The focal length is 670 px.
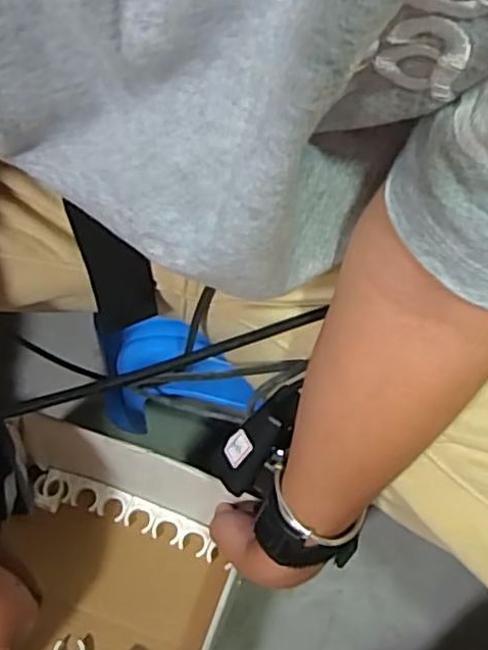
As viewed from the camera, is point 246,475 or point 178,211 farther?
point 246,475

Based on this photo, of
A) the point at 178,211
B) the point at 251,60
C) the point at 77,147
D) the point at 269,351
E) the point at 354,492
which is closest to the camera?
the point at 251,60

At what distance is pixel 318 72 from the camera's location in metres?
0.144

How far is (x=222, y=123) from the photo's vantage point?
20.6cm

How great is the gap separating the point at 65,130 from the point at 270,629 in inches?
17.48

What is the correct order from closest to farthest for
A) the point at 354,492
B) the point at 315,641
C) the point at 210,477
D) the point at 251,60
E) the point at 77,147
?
1. the point at 251,60
2. the point at 77,147
3. the point at 354,492
4. the point at 210,477
5. the point at 315,641

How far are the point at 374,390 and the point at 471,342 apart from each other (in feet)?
0.143

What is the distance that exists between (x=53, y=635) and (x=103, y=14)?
0.495 m

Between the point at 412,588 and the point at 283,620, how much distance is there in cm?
11.6

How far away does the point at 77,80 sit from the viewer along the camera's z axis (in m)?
0.241

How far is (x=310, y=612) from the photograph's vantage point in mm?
554

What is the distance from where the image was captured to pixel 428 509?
1.067ft

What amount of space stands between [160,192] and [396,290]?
0.298ft

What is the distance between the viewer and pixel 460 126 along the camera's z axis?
0.182 meters

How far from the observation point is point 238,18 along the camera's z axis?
0.189 metres

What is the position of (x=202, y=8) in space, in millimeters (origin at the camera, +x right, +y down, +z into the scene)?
(-11, -85, 187)

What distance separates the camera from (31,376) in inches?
25.49

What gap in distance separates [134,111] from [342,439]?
15.4 cm

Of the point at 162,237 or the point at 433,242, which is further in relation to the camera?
the point at 162,237

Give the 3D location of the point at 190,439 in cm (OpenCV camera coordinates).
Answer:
(-5.1, 10.9, 62.7)

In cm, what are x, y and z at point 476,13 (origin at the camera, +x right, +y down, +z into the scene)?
(5.4, -7.1, 15.9)

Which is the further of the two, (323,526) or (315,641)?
(315,641)

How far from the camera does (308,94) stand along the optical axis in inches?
5.87
